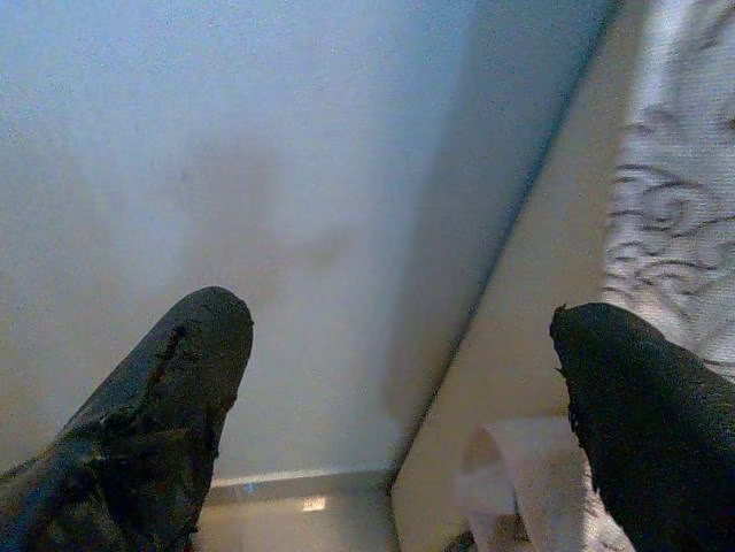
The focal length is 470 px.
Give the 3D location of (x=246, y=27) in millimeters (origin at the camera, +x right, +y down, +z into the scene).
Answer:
(-61, -124, 235)

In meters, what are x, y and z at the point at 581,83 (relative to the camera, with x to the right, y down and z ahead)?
(0.127, -0.112, 0.275)

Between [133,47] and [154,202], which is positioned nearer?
[133,47]

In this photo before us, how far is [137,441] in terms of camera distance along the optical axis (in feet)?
0.202

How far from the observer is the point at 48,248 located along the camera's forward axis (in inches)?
12.74

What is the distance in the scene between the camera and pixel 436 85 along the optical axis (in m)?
0.269

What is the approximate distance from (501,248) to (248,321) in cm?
31.5

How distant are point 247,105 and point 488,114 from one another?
0.475 feet

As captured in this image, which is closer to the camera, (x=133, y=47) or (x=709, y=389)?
(x=709, y=389)

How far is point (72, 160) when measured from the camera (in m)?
0.277

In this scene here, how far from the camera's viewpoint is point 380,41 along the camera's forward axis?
24.8cm

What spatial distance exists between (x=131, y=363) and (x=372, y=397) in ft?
1.662

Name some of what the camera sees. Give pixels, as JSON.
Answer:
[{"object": "beige panel", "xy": [505, 346]}]

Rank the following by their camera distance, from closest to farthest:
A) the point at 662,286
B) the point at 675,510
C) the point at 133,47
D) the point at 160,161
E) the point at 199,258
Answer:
the point at 675,510
the point at 662,286
the point at 133,47
the point at 160,161
the point at 199,258

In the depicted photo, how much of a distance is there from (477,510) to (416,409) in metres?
0.250

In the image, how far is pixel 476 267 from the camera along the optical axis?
401mm

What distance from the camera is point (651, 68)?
0.449ft

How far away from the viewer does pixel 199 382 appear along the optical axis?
7.5 cm
